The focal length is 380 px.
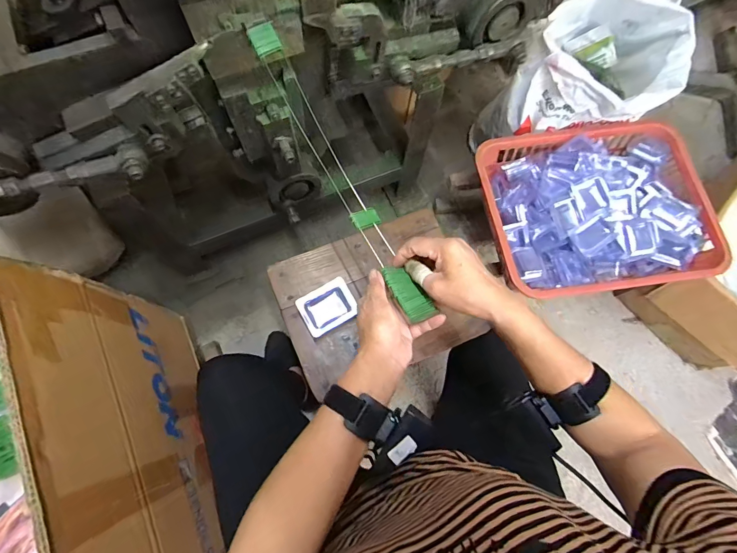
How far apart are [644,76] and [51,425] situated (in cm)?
133.6

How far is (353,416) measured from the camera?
348mm

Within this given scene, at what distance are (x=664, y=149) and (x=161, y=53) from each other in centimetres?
104.7

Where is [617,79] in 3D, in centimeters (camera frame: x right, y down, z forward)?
(66.1, -52.3, 100.4)

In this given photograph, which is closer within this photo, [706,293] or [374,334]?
[374,334]

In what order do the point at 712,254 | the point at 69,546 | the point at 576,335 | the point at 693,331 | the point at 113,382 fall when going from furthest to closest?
1. the point at 576,335
2. the point at 693,331
3. the point at 712,254
4. the point at 113,382
5. the point at 69,546

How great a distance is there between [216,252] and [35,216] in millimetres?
391

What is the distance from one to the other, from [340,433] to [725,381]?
1.354m

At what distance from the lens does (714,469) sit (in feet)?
3.524

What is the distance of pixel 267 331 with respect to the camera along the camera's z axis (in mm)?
1074

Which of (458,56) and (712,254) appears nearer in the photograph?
(458,56)

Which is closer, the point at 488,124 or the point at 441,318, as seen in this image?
the point at 441,318

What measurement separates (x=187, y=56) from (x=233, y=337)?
0.731 meters

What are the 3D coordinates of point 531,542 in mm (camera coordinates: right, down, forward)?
(111, 181, 257)

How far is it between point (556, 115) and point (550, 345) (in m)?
0.699

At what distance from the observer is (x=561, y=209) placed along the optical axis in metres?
0.888

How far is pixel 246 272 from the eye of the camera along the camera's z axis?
1106 mm

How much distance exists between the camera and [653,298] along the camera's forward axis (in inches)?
40.13

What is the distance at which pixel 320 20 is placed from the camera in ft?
1.766

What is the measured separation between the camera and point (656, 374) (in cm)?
113.2

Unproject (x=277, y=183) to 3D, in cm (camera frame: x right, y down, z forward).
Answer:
(-21.8, -22.2, 90.3)

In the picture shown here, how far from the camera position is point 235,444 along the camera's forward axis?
57.8cm

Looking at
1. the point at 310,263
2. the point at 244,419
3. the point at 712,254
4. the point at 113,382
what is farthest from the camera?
the point at 712,254
